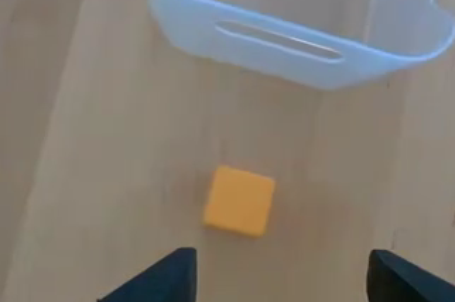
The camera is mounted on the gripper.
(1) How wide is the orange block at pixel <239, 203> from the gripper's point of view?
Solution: 0.030 m
